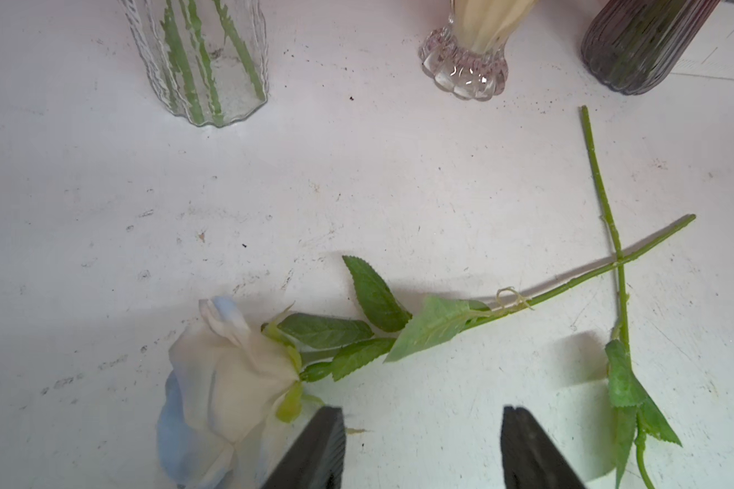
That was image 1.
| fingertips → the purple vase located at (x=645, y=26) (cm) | 44 |
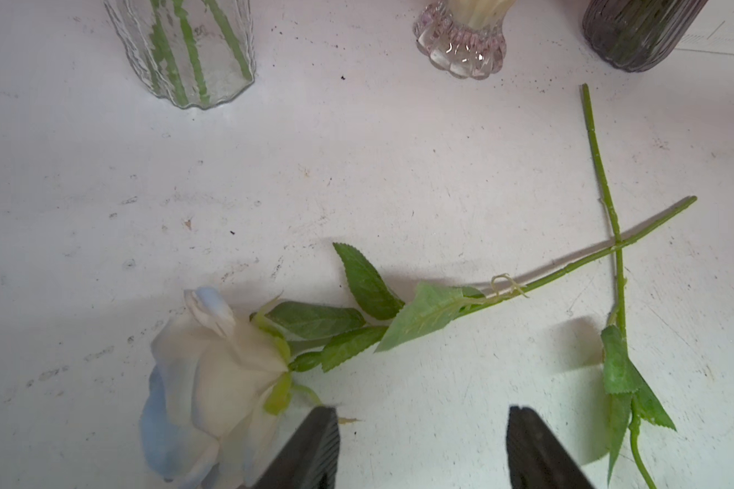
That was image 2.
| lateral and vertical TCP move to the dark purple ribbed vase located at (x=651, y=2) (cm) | right 23, up 10 |
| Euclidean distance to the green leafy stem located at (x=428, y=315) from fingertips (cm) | 10 |
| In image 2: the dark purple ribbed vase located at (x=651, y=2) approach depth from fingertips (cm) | 36 |
